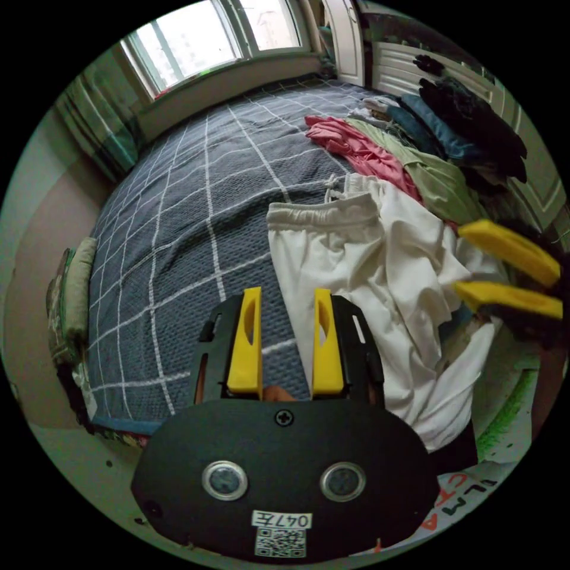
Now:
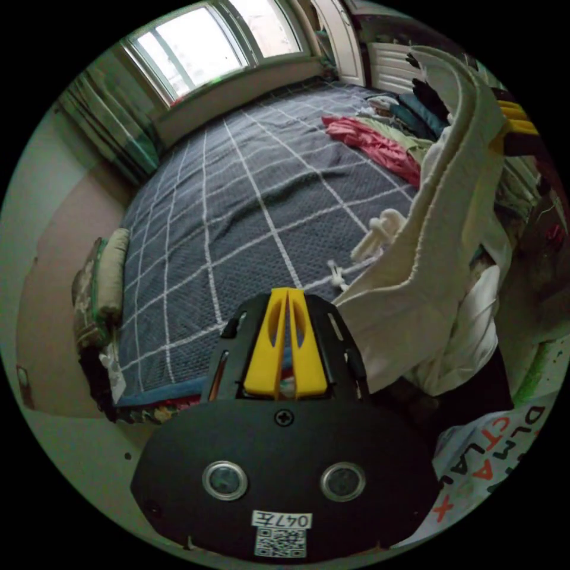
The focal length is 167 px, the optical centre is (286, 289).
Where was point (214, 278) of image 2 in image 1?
[155, 324]
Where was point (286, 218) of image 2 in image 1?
[234, 254]
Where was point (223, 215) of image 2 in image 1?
[172, 241]
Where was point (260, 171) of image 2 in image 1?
[220, 184]
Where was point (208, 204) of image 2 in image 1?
[161, 223]
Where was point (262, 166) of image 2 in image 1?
[224, 176]
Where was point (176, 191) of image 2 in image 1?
[140, 198]
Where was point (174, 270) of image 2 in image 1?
[125, 302]
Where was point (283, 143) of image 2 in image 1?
[256, 146]
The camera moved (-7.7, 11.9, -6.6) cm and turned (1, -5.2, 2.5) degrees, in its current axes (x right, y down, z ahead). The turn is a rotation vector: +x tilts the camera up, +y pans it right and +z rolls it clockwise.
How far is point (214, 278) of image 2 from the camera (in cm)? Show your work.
Same point in image 1: (155, 324)
Lens distortion: too large to triangulate
Depth ≈ 38.1 cm
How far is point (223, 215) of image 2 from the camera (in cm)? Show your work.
Same point in image 1: (172, 241)
Lens distortion: too large to triangulate
Depth ≈ 45.5 cm
